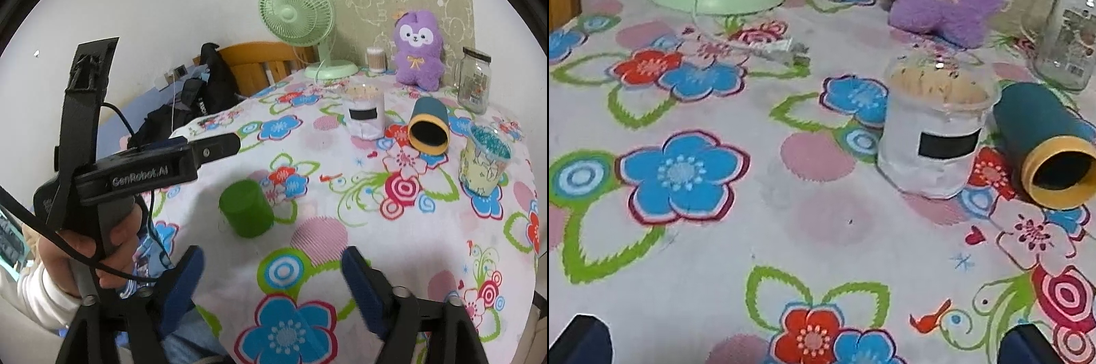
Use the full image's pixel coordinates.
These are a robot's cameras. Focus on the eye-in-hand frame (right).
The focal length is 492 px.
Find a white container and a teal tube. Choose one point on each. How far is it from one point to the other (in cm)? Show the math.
White container: at (936, 124), depth ≈ 28.7 cm
Teal tube: at (1049, 146), depth ≈ 31.0 cm
Difference in the image plane ≈ 9.1 cm
Depth difference = 31.0 − 28.7 = 2.3 cm
Straight-line distance = √(difference in the image plane² + depth difference²) = √(9.1² + 2.3²) = 9.4 cm
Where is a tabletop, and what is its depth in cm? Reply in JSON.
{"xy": [716, 232], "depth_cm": 27.8}
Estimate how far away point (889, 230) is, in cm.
29.9
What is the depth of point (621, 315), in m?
0.227
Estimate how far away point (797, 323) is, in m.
0.239
